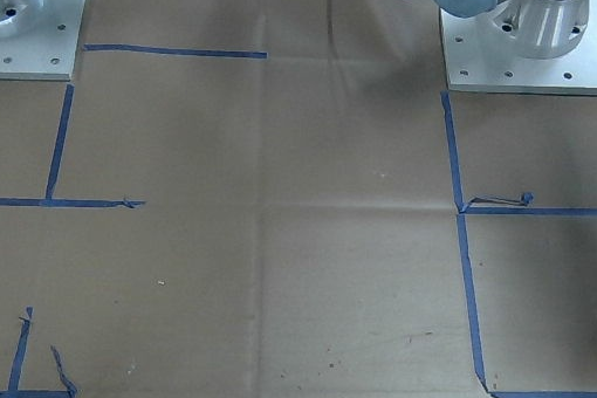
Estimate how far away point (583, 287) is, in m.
0.940
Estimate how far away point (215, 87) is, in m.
1.060
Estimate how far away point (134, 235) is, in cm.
94.5
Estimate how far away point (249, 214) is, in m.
0.964
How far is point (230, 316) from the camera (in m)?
0.901
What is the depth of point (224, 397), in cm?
85.1
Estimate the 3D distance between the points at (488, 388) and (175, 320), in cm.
34.7
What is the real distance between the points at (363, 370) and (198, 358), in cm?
17.7
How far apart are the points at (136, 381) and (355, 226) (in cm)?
30.6
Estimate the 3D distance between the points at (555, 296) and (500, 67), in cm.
33.9
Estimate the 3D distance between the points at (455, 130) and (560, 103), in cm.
15.6
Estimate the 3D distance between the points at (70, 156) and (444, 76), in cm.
49.4
